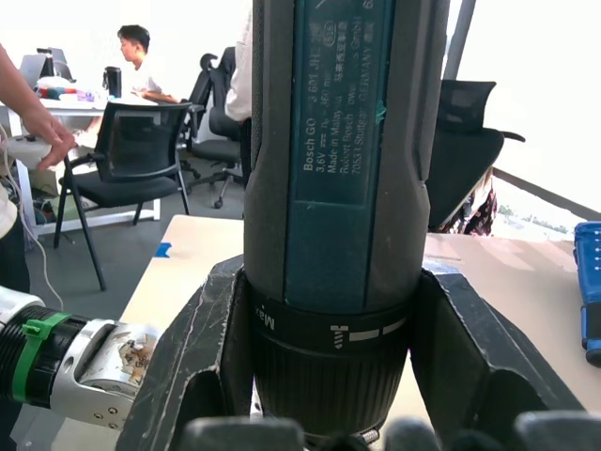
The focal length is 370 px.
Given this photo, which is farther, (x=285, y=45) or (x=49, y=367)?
(x=49, y=367)

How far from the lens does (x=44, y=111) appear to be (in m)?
0.62

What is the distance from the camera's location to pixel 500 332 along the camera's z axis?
2.43 inches

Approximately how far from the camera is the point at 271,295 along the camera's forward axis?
0.07 meters

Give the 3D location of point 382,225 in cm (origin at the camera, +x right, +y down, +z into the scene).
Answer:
(1.4, 0.1, 6.5)

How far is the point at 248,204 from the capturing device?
72mm

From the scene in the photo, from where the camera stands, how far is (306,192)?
0.06 meters

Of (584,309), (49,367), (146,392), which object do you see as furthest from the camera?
(584,309)

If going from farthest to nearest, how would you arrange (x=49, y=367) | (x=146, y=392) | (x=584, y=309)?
(x=584, y=309), (x=49, y=367), (x=146, y=392)

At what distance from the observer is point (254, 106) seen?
6.7cm

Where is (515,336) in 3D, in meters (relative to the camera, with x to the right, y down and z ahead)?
(0.036, 0.019, 0.061)

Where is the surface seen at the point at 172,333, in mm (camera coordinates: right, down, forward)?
(-23, 19, 63)

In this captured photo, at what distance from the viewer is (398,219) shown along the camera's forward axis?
0.216ft

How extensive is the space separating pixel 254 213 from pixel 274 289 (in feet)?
0.05

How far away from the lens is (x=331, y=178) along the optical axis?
6.3cm

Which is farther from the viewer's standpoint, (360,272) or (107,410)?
(107,410)

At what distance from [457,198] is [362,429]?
1101 mm

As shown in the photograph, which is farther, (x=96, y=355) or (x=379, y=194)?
(x=96, y=355)

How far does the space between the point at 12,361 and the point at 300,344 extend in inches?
8.68

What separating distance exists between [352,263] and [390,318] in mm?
15

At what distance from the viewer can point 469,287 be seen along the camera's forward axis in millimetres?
72

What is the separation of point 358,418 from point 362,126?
2.49 inches

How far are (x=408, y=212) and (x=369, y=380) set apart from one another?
37 millimetres
